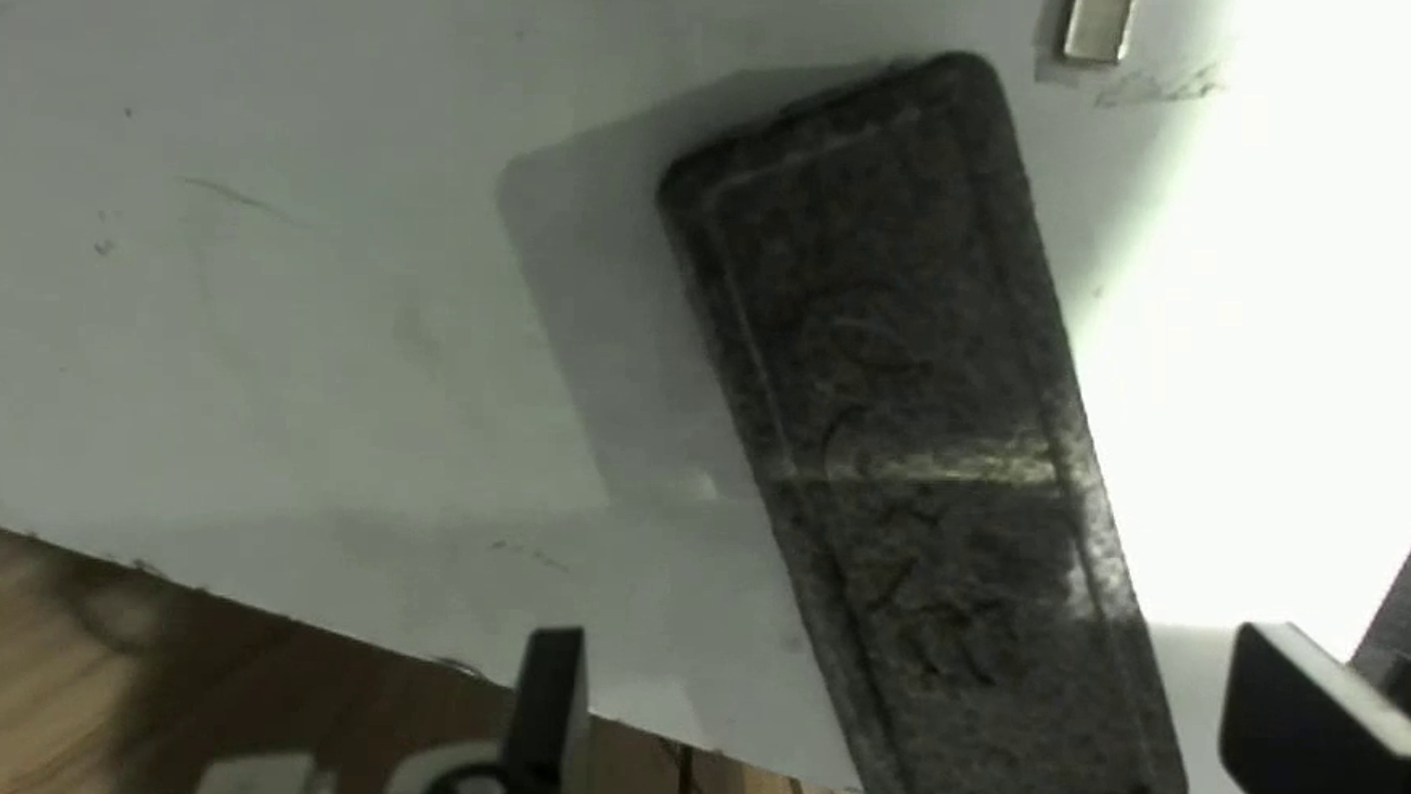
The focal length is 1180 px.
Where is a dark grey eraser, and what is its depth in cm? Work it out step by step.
Position in the image: (913, 450)
Edge pixels: (770, 520), (1087, 426)
Span in pixels = √((1087 − 770)² + (520 − 426)²) = 331 px
Real span ≈ 5.5 cm
Depth = focal length × real span / span in pixels = 1180 × 5.5 / 331 = 19.6 cm
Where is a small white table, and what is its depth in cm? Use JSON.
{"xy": [203, 319], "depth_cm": 20.9}
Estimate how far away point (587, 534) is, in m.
0.21
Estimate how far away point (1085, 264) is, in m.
0.20
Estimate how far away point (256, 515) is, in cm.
21.6
